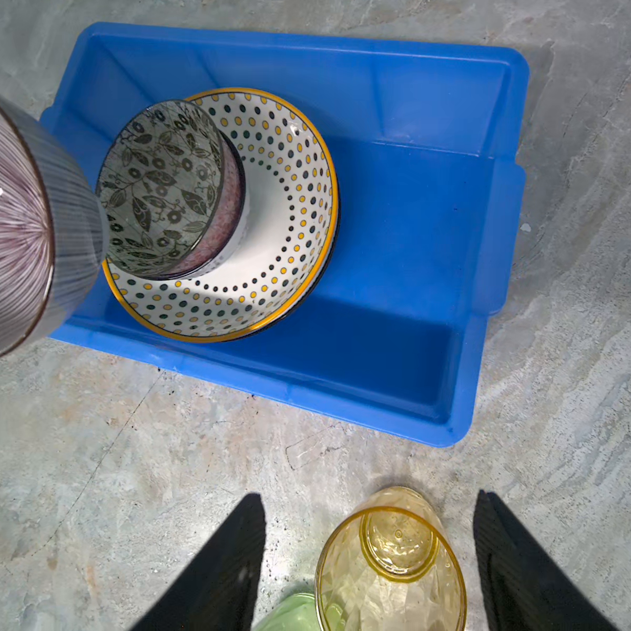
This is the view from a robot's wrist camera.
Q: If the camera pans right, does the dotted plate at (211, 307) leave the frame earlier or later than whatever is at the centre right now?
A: earlier
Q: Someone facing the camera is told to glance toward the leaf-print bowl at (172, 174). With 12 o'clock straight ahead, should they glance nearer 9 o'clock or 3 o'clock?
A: 3 o'clock
